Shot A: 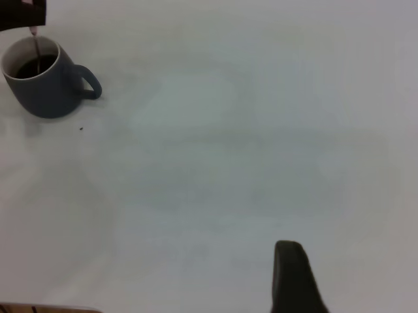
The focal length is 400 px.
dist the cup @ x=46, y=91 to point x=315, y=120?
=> 37.6 cm.
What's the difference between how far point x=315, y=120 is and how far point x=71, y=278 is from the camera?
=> 10.0 cm.
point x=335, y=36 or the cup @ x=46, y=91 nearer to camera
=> The cup @ x=46, y=91.
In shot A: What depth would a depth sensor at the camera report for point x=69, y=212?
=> 51.8 cm.
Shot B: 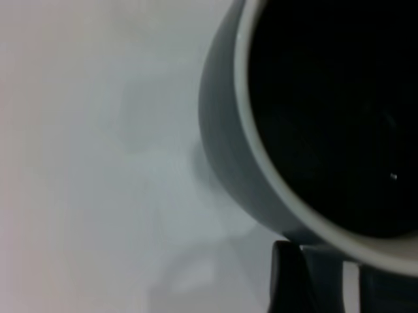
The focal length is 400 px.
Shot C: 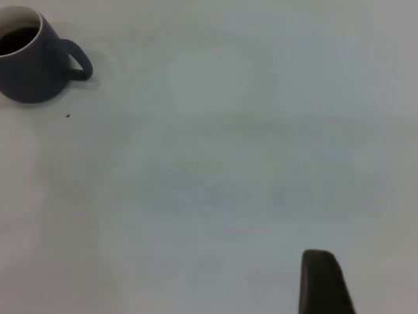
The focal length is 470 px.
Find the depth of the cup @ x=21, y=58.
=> 52.1 cm.
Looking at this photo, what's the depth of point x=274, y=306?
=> 46.1 cm.
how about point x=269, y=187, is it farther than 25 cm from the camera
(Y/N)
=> Y.
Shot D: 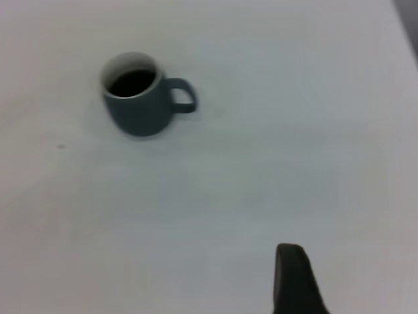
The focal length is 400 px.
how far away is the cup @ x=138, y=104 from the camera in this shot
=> 50.9 cm.
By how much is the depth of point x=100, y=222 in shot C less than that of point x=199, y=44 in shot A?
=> 14.5 cm.
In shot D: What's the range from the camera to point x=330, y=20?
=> 67.4 cm.
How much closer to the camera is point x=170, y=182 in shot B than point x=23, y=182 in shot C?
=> 36.6 cm.
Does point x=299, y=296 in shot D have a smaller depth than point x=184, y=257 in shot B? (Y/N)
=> Y.
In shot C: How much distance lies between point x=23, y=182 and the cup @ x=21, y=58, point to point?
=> 13.7 cm.
